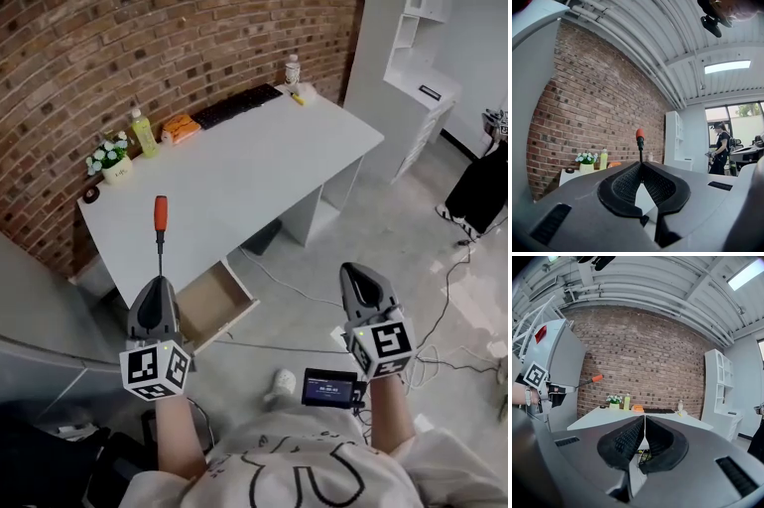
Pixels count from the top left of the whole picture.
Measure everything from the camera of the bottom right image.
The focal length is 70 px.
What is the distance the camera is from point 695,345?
1.176 m

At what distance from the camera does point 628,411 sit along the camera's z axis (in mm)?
885

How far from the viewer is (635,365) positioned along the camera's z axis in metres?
1.029

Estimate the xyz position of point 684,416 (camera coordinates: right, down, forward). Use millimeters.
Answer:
(589, 448, 803)

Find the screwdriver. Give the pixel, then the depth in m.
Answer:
(591, 380), 0.322 m

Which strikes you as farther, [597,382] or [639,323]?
[639,323]

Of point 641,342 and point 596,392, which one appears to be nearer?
point 596,392

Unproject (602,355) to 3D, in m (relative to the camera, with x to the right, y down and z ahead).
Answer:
(-0.510, -0.368, 0.983)

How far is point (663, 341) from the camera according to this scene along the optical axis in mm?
1093

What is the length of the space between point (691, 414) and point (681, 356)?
42.75 inches

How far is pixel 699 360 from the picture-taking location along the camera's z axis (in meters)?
1.170

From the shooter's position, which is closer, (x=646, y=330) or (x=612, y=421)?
(x=612, y=421)

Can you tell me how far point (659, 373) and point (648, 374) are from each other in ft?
0.555

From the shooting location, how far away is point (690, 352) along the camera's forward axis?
1.149 meters

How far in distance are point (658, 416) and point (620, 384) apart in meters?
0.633

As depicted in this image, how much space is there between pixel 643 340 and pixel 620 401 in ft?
3.117

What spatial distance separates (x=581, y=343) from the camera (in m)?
0.735

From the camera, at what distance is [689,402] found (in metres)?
1.104
